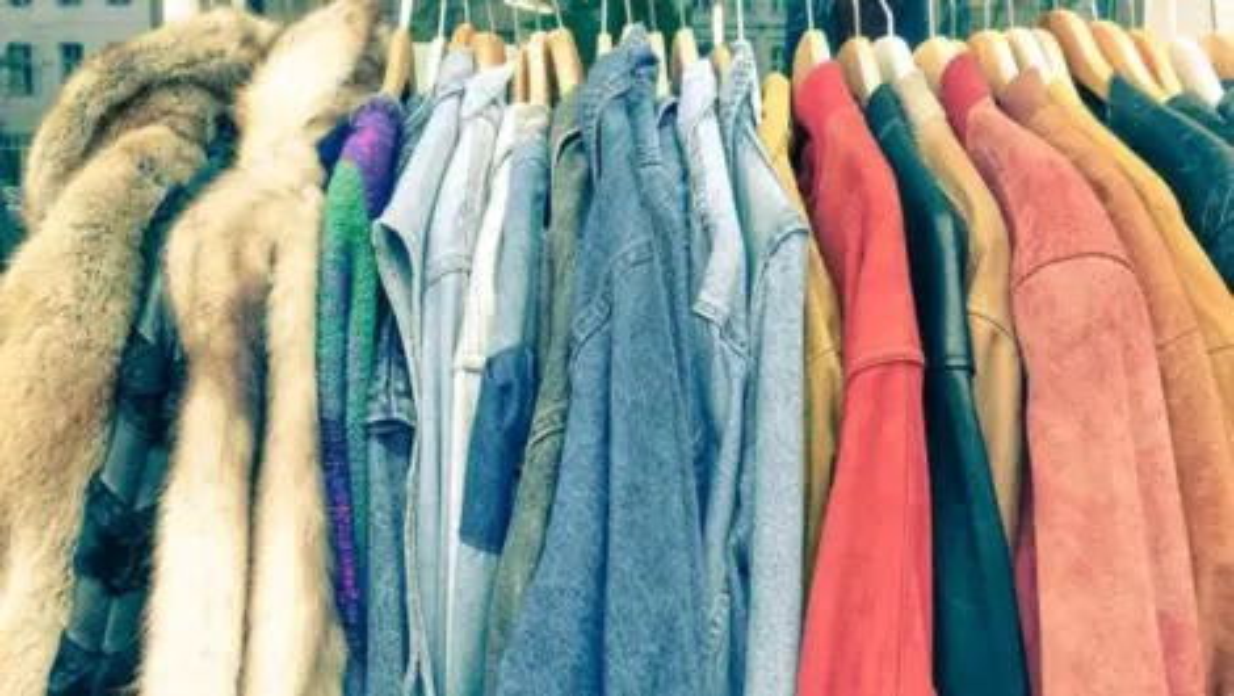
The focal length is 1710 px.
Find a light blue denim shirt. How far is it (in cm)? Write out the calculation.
Location: (442, 350)
Edge pixels: (437, 681), (473, 77)
Span in pixels = √((473 − 437)² + (681 − 77)²) = 605 px
Physical span ≈ 51.1 cm
Distance from the camera = focal length × physical span ÷ span in pixels = 1710 × 51.1 ÷ 605 = 144.4 cm
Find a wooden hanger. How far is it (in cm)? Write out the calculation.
Location: (1080, 51)
Edge pixels: (1054, 11), (1106, 95)
Span in pixels = √((1106 − 1054)² + (95 − 11)²) = 99 px
Physical span ≈ 9.9 cm
Distance from the camera = focal length × physical span ÷ span in pixels = 1710 × 9.9 ÷ 99 = 171.0 cm
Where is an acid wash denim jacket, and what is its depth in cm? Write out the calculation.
Location: (618, 437)
Edge pixels: (613, 694), (639, 27)
Span in pixels = √((639 − 613)² + (694 − 27)²) = 668 px
Physical span ≈ 50.9 cm
Distance from the camera = focal length × physical span ÷ span in pixels = 1710 × 50.9 ÷ 668 = 130.3 cm
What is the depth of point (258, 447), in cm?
140.1
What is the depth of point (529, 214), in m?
1.47
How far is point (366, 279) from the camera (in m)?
1.45
